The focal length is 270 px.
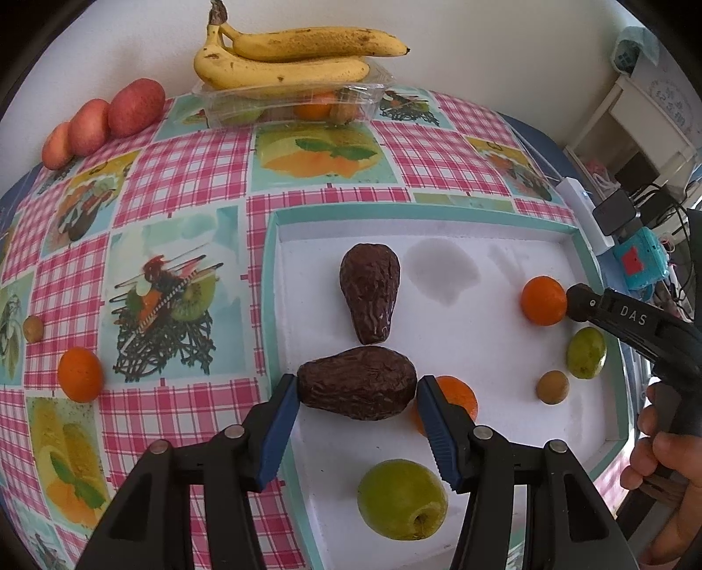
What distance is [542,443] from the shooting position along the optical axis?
0.150 m

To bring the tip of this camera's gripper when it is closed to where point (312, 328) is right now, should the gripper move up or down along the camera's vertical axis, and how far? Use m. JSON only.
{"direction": "up", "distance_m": 0.023}

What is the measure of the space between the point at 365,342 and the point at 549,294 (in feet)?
0.456

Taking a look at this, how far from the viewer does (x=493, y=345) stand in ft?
0.553

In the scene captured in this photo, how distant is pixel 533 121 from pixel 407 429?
59.9 cm

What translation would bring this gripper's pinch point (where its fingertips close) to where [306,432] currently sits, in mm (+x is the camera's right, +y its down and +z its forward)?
(-26, 31, 1)

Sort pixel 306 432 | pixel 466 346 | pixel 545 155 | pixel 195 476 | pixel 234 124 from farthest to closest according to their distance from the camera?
1. pixel 545 155
2. pixel 234 124
3. pixel 466 346
4. pixel 306 432
5. pixel 195 476

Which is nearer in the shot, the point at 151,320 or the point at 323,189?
the point at 151,320

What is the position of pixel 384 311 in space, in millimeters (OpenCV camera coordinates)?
(15, 1, 139)

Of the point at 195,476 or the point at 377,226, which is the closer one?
the point at 195,476

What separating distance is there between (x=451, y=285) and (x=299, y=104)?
0.199m

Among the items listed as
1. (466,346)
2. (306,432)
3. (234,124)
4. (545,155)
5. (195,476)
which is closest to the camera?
(195,476)

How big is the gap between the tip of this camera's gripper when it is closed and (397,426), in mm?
41

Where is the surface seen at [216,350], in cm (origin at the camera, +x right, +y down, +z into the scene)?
(-8.0, 2.4, 14.0)

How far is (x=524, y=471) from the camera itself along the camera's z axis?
0.191 ft

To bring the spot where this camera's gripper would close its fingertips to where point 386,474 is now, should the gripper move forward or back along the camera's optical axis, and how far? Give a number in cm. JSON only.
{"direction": "back", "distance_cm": 2.9}

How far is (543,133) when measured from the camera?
377mm

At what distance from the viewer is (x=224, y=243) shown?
6.35 inches

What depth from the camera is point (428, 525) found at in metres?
0.082

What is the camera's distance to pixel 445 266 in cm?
18.2

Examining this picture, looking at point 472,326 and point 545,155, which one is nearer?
point 472,326

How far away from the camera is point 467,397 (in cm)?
12.4

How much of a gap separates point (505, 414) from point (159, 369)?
22.4 centimetres

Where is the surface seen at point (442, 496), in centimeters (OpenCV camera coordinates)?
(3.7, 8.0, 9.0)

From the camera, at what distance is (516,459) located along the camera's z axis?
6.3cm

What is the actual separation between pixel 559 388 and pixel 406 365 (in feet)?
0.413

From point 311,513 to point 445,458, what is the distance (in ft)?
0.296
